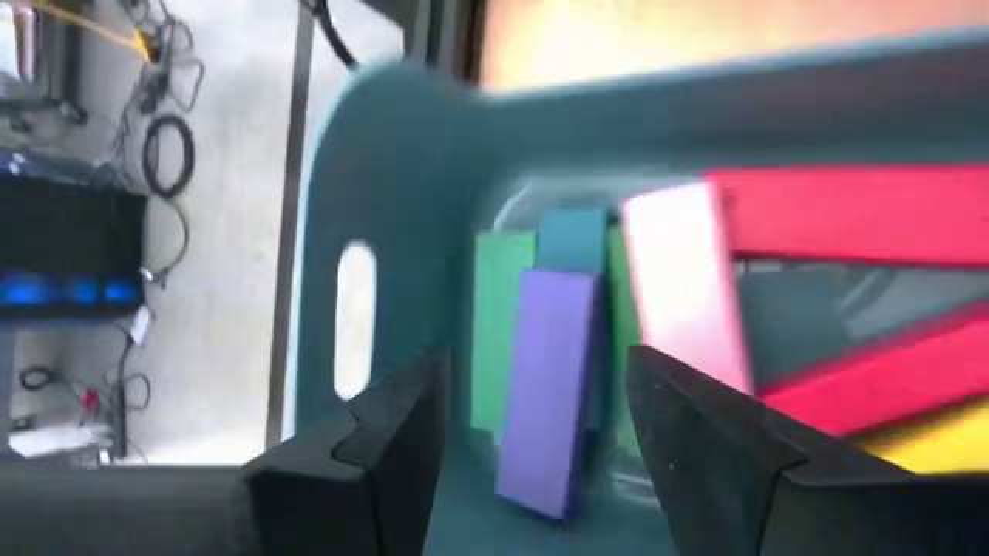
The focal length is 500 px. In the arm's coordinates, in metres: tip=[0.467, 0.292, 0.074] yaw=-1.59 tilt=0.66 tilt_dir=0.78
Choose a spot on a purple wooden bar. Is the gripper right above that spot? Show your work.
Purple wooden bar: pixel (550, 385)
Going straight down, the gripper lands at: (599, 361)
Offset right in the image: about -0.014 m
Offset up in the image: about -0.007 m
Image right, in the arm's axes = (cos(yaw), sin(yaw)) = (cos(-1.59), sin(-1.59)) = (-0.019, -1.000)
Image up, in the arm's axes = (-sin(yaw), cos(yaw)) = (1.000, -0.019)
Move = offset right * image right + offset up * image up = -0.014 * (-0.019, -1.000) + (-0.007) * (1.000, -0.019) = (-0.007, 0.014) m
Target = tip + move = (0.467, 0.292) + (-0.007, 0.014) = (0.460, 0.306) m
Distance to move = sqrt((-0.007)^2 + 0.014^2) = 0.016 m
Lined up (within 0.02 m)? 0.016 < 0.02, so yes
